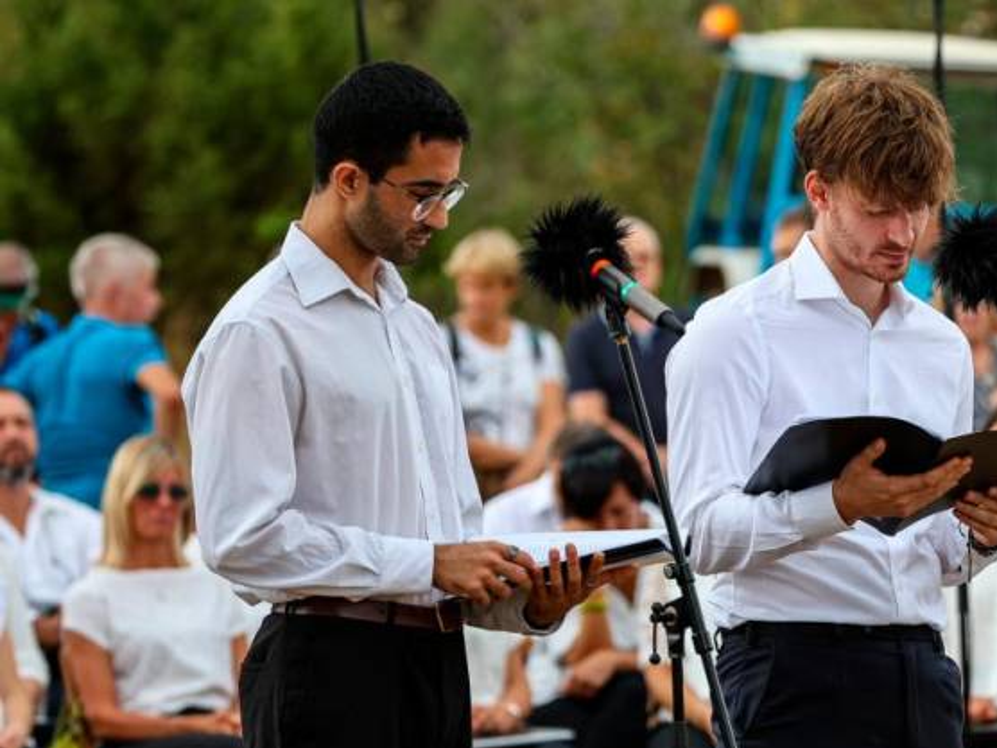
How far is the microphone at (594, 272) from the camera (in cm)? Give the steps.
Opposite edges: (591, 196), (675, 335)
Physical size parallel to the image plane ≈ 30.9 cm
Apparent size = √((675 - 591)² + (335 - 196)²) = 162 px
Focal length ≈ 4630 px
Depth = focal length · physical size / apparent size = 4630 · 30.9 / 162 = 883.1 cm
